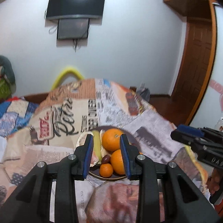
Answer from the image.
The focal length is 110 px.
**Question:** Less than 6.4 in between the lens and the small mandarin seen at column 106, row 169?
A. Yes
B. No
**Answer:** B. No

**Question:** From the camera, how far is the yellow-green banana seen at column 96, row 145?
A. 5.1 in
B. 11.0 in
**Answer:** B. 11.0 in

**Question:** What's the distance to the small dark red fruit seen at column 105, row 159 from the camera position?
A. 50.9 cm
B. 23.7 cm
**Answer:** B. 23.7 cm

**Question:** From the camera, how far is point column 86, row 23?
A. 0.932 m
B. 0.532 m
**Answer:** A. 0.932 m

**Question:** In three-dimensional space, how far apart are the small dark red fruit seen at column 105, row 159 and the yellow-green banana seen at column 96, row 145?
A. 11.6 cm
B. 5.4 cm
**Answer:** B. 5.4 cm

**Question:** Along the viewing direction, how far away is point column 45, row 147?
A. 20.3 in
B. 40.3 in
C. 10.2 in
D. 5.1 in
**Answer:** C. 10.2 in

